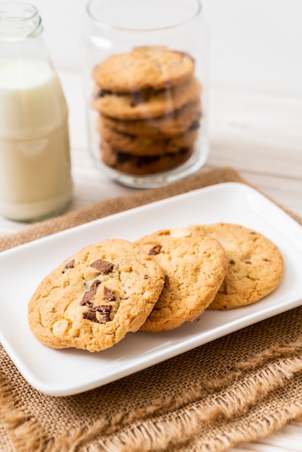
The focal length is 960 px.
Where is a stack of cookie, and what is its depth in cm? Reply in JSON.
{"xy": [147, 110], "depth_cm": 67.5}
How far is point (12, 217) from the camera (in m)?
0.69
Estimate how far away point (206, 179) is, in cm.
71.6
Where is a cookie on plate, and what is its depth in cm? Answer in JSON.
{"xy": [96, 297], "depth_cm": 54.6}
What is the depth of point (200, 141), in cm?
73.7
